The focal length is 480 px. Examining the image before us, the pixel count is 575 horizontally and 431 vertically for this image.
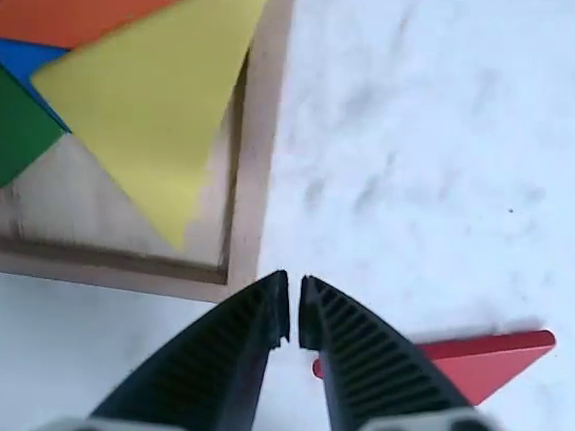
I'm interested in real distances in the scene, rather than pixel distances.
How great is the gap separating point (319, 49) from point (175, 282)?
4.05 inches

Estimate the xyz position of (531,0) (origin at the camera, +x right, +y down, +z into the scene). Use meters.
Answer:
(0.067, -0.059, 0.130)

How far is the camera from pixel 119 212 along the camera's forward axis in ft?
0.57

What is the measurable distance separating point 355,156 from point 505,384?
122 mm

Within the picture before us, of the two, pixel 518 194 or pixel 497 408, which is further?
pixel 497 408

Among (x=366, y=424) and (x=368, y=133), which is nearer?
(x=366, y=424)

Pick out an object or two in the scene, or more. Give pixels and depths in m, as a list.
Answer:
- table (439, 125): 0.152 m
- tray (264, 147): 0.156 m

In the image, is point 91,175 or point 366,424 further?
point 91,175

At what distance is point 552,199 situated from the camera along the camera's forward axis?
163 millimetres

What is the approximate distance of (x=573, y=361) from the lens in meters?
0.20

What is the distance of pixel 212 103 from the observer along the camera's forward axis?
0.486 feet

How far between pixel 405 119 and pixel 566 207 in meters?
0.07

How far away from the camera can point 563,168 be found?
6.17 inches

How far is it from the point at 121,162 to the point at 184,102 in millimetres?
32

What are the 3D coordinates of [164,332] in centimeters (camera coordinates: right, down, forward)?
(-5.4, 5.1, 21.0)

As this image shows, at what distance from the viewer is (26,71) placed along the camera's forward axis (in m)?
0.14

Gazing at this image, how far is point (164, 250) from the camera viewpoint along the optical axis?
0.18m

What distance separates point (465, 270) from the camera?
18.1 centimetres
